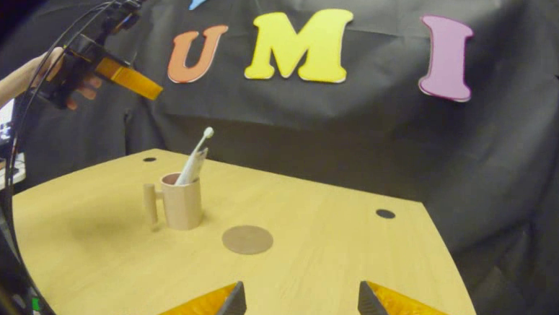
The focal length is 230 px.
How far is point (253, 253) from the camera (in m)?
0.380
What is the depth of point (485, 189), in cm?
55.0
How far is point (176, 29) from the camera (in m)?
0.714
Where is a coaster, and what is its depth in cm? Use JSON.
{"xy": [247, 240], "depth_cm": 41.4}
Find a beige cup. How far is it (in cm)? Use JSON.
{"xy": [179, 196], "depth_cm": 38.4}
